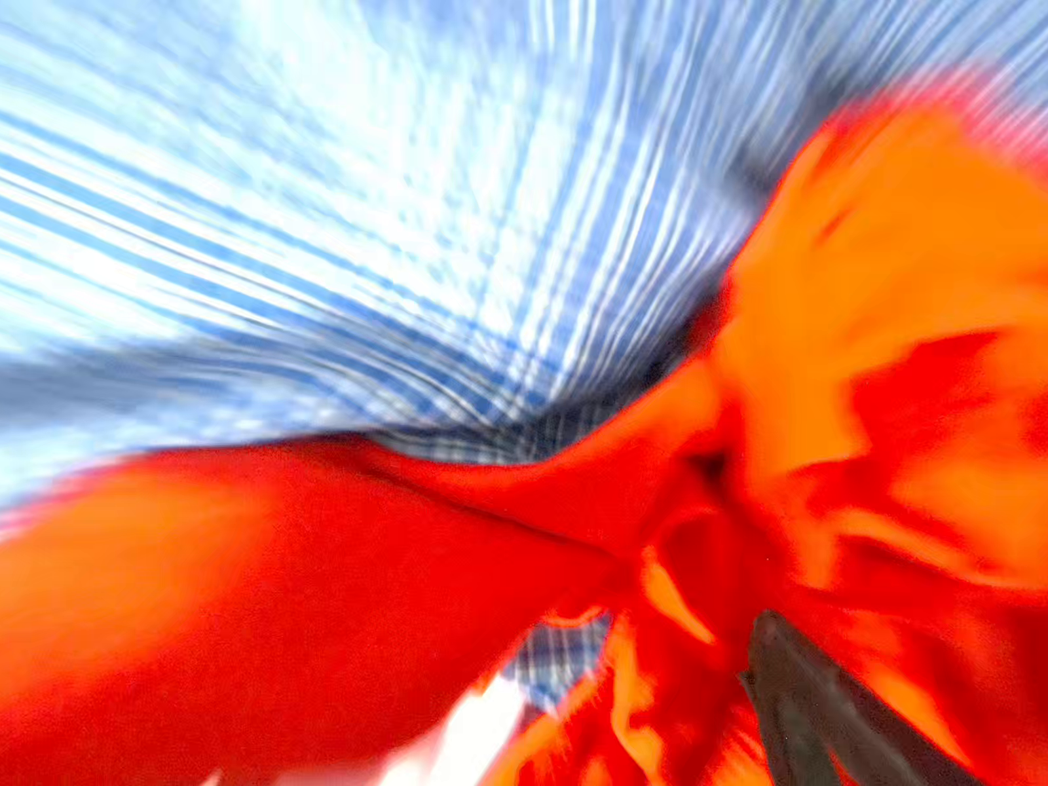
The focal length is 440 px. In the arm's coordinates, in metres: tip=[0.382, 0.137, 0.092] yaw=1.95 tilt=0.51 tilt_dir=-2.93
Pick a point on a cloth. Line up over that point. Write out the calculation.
Cloth: at (369, 282)
Going straight down, the gripper lands at: (527, 617)
Gap right in the picture ≈ -0.029 m
Gap up in the picture ≈ 0.067 m
Picture right, in the arm's axes = (cos(yaw), sin(yaw)) = (cos(1.95), sin(1.95)) = (-0.370, 0.929)
Picture up, in the arm's axes = (-sin(yaw), cos(yaw)) = (-0.929, -0.370)
Move = gap right × picture right + gap up × picture up = -0.029 × (-0.370, 0.929) + 0.067 × (-0.929, -0.370) = (-0.052, -0.052) m
Goal = tip + move = (0.382, 0.137) + (-0.052, -0.052) = (0.330, 0.085) m
Distance to move = √((-0.052)² + (-0.052)²) = 0.074 m
Lined up to begin with (within 0.02 m)? 0.074 ≥ 0.02, so no
